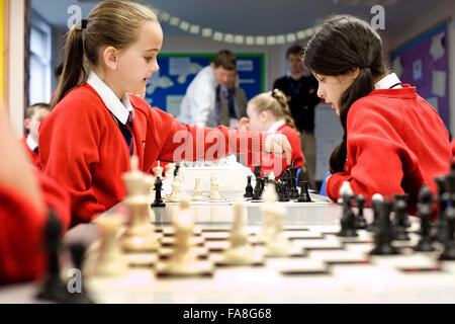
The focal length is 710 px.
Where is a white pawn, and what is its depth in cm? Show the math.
Pixel: (240, 242)
Edge pixels: (238, 201), (241, 264)
Size in pixels = √((241 - 238)² + (264 - 201)²) = 63 px
Physical size ≈ 5.5 cm
Distance from the camera = focal length · physical size / size in pixels = 710 · 5.5 / 63 = 62.0 cm
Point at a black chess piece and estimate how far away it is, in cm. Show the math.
Pixel: (53, 249)
Edge pixels: (52, 210), (56, 302)
Size in pixels = √((56 - 52)² + (302 - 210)²) = 92 px
Physical size ≈ 6.9 cm
Distance from the camera = focal length · physical size / size in pixels = 710 · 6.9 / 92 = 53.2 cm
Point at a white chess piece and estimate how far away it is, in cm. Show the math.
Pixel: (139, 212)
Edge pixels: (134, 157), (141, 250)
Size in pixels = √((141 - 134)² + (250 - 157)²) = 93 px
Physical size ≈ 8.8 cm
Distance from the camera = focal length · physical size / size in pixels = 710 · 8.8 / 93 = 67.2 cm
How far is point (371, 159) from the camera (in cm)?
93.0
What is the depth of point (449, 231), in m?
0.631
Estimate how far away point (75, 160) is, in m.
0.998
